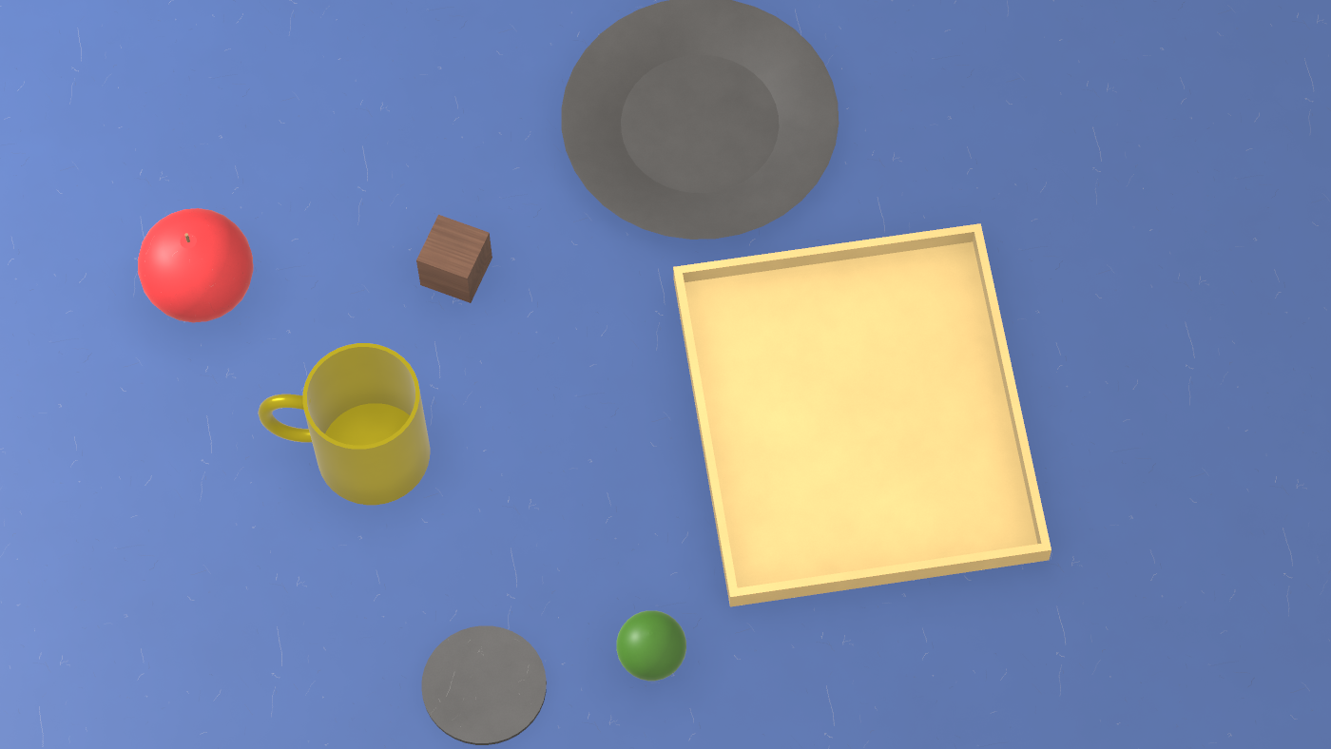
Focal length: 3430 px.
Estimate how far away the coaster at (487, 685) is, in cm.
241.5
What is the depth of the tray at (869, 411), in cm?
249.5
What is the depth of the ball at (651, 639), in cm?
235.2
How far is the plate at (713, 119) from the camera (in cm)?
258.8
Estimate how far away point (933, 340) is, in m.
2.52
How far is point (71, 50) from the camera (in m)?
2.64
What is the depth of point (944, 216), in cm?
257.3
